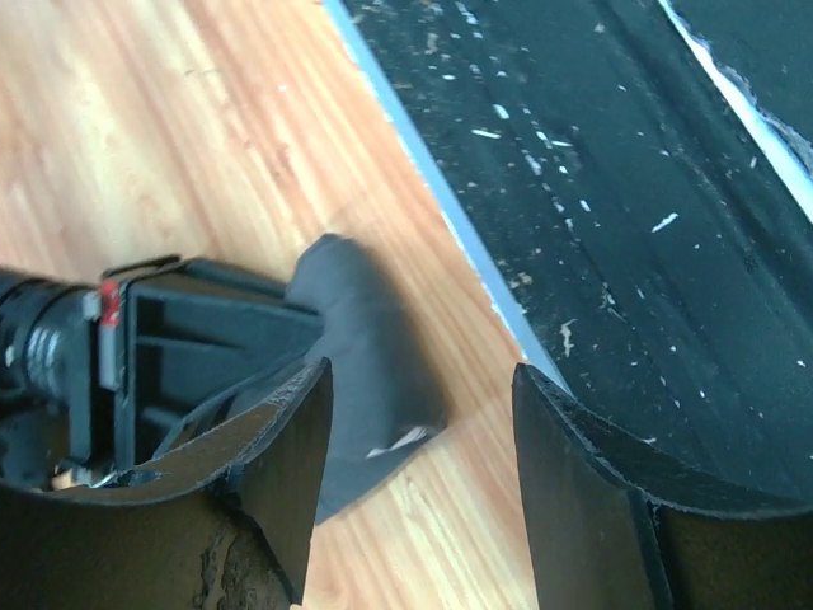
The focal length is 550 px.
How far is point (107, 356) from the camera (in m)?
0.233
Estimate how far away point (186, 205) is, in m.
0.305
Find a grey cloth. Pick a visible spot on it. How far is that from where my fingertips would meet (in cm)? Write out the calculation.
Where the fingertips would meet: pixel (422, 374), depth: about 14.9 cm
Grey cloth: pixel (389, 406), depth: about 20.6 cm
Forward = object depth - fingertip depth = 20.6 - 14.9 = 5.7 cm
Right of the fingertips: about -1.3 cm
Down from the fingertips: about 1.8 cm
Distance = sqrt(forward^2 + right^2 + down^2) = sqrt(5.7^2 + (-1.3)^2 + 1.8^2) = 6.1 cm
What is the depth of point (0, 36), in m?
0.389
